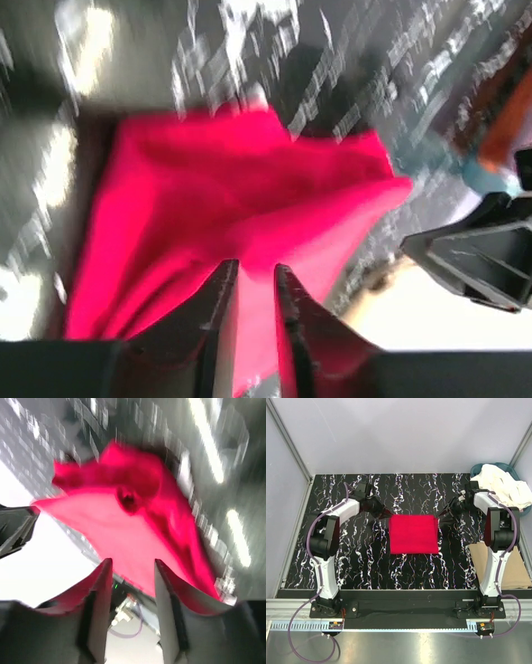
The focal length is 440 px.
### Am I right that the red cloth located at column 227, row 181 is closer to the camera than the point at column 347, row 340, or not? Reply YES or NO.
NO

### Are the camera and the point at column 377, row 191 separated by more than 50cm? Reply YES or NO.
NO

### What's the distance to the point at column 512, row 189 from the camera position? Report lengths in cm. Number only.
58.3

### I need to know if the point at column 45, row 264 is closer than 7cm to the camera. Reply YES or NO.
NO

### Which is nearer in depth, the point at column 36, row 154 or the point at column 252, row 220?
point at column 36, row 154

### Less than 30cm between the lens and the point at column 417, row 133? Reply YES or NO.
NO

